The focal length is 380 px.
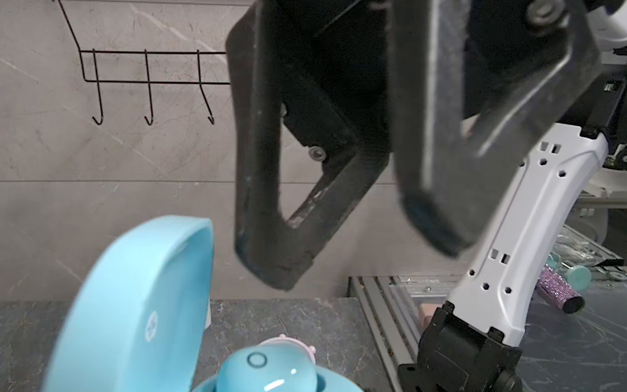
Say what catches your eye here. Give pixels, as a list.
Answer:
- seated bud (266, 386)

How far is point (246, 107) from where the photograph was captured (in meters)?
0.098

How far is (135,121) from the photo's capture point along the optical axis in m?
0.594

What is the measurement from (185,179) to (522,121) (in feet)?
2.007

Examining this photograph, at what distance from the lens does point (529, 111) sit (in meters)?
0.086

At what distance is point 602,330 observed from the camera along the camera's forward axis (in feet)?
2.112

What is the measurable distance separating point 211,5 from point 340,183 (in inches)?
21.06

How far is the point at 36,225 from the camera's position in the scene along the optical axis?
624 mm

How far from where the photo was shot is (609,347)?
61.0 centimetres

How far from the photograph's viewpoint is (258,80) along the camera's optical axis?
0.330ft

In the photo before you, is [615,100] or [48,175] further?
[48,175]

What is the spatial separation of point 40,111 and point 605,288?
40.82 inches

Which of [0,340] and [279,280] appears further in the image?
[0,340]

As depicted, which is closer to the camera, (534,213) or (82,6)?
(534,213)

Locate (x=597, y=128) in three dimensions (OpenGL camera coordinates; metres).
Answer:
(0.245, 0.054, -0.356)

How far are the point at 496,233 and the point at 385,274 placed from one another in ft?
1.306

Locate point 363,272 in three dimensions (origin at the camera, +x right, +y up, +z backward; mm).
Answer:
(94, -139, -747)

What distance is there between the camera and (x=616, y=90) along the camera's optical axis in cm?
35.3
